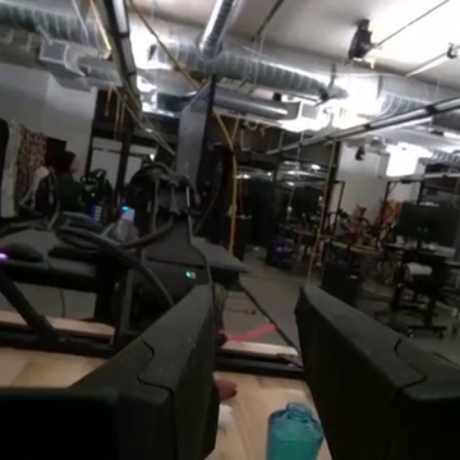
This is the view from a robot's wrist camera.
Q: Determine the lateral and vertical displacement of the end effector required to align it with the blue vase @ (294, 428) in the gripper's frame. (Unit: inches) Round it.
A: 3 inches to the right and 13 inches down
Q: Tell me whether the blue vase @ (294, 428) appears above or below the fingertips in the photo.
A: below
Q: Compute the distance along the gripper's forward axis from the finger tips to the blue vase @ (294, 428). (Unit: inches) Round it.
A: about 11 inches
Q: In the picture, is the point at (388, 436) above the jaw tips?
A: no
